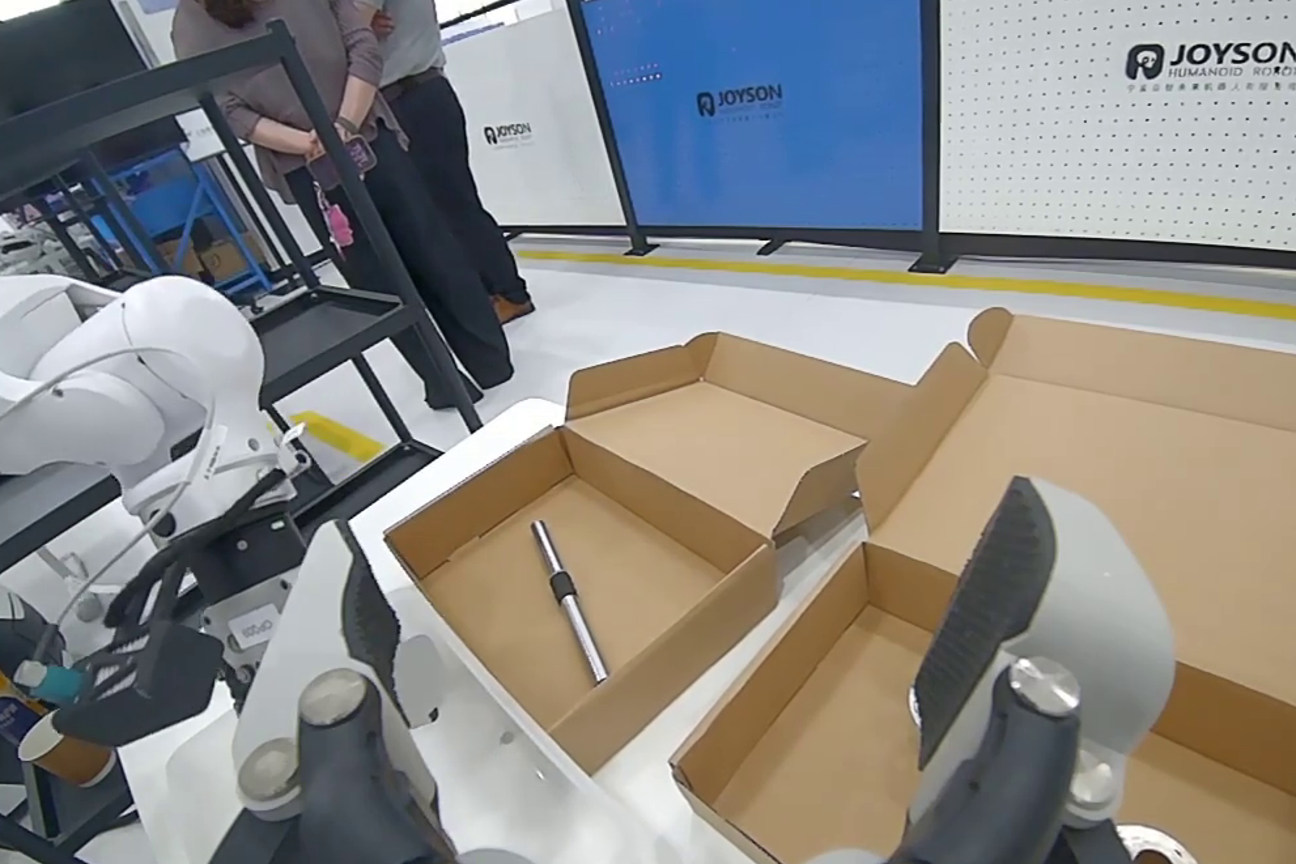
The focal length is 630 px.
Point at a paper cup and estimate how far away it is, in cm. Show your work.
Location: (73, 761)
Opposite edges: (29, 731), (103, 778)
Size in pixels = sqrt((103 - 29)^2 + (778 - 731)^2) = 88 px
Real size ≈ 9.4 cm
Depth = focal length * real size / size in pixels = 630 * 9.4 / 88 = 67.3 cm
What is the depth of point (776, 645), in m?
0.394
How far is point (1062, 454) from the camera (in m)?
0.450
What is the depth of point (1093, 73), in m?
1.587
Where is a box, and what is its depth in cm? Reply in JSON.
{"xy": [672, 579], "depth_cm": 54.0}
